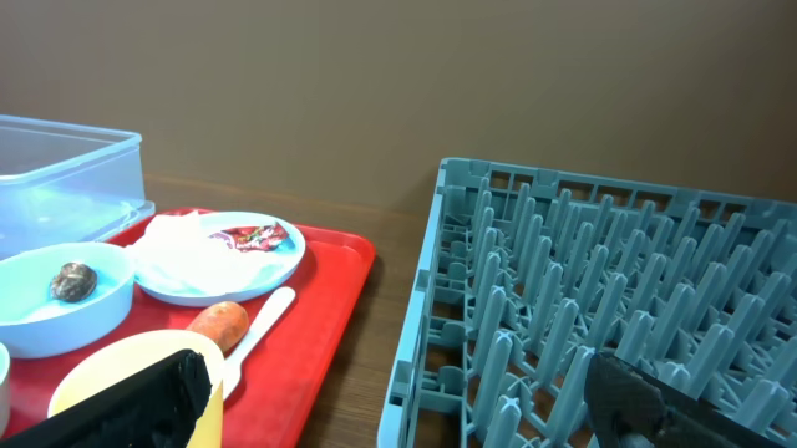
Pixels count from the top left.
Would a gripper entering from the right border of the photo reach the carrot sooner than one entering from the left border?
no
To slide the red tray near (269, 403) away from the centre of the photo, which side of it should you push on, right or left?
right
